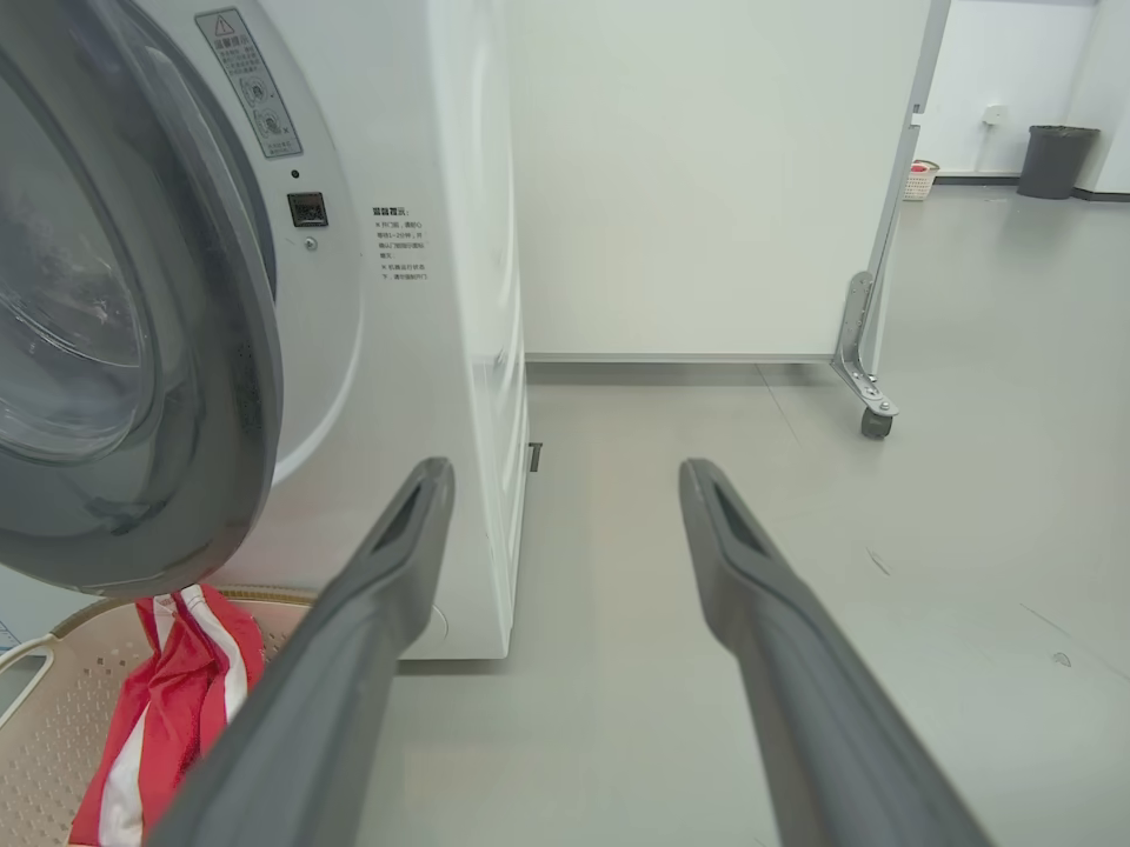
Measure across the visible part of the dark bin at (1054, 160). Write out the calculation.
Physical size ≈ 23.7 cm
Edges: (1025, 155), (1081, 166)
Size in pixels = sqrt((1081 - 1025)^2 + (166 - 155)^2) = 57 px
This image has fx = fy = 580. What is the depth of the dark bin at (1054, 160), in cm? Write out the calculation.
Depth = focal length * physical size / size in pixels = 580 * 23.7 / 57 = 241.2 cm
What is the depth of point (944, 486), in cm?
83.0
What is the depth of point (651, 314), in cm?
101.1
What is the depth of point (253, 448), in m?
0.30
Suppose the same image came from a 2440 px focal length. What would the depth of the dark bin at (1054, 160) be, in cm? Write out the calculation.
Depth = focal length * physical size / size in pixels = 2440 * 23.7 / 57 = 1014.5 cm
